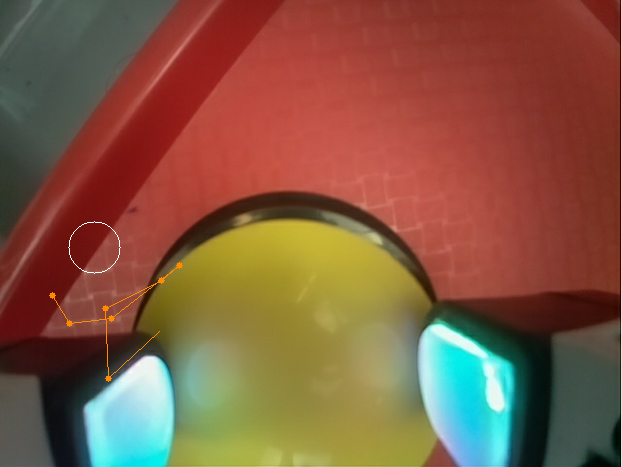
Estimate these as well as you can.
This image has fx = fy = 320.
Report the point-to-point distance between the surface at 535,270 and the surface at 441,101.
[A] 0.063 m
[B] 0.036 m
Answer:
A
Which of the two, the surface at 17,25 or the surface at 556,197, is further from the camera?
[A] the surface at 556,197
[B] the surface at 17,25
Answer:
B
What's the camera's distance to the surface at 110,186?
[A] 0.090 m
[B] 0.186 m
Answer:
A
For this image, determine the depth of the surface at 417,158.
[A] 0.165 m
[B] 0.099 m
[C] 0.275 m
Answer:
B
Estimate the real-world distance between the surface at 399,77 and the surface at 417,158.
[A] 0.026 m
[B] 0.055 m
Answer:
A
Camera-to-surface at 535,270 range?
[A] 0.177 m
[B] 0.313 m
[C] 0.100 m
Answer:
C
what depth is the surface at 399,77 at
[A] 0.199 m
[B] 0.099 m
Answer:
B
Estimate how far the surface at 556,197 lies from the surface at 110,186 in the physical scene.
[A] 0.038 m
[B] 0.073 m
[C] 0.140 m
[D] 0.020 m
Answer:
C
